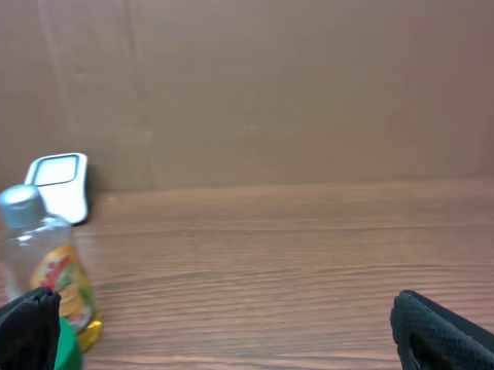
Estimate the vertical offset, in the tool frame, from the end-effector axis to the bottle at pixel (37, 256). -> Move 3.6 in down.
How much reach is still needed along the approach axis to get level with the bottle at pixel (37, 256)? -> The bottle at pixel (37, 256) is 5.7 in ahead.
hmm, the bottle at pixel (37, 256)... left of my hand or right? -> Looks like left.
